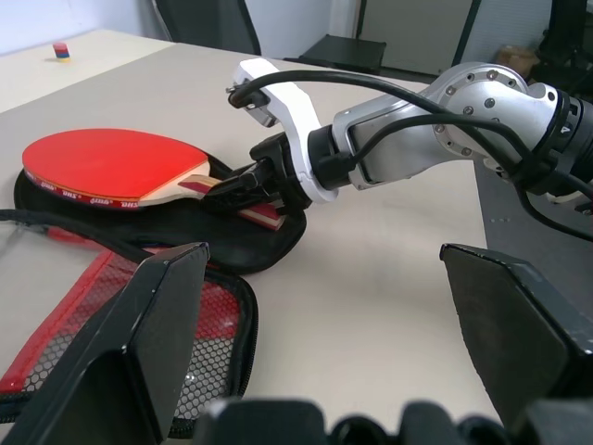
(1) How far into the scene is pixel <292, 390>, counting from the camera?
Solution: 214mm
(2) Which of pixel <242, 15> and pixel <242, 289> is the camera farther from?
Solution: pixel <242, 15>
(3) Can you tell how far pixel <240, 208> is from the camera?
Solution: 299mm
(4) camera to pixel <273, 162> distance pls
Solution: 268mm
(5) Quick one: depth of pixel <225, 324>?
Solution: 241mm
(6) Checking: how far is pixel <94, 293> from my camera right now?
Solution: 235mm
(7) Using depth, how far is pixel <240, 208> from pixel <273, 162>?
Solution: 53mm
